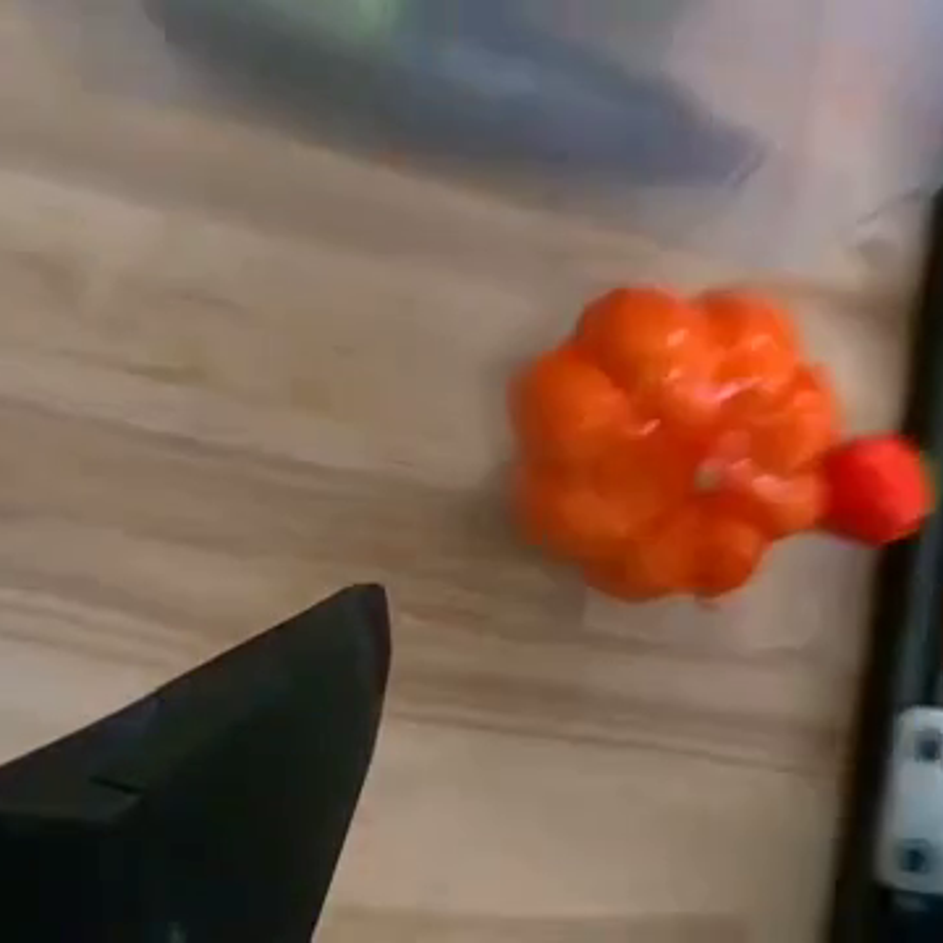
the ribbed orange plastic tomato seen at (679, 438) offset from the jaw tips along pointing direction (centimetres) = 8.7
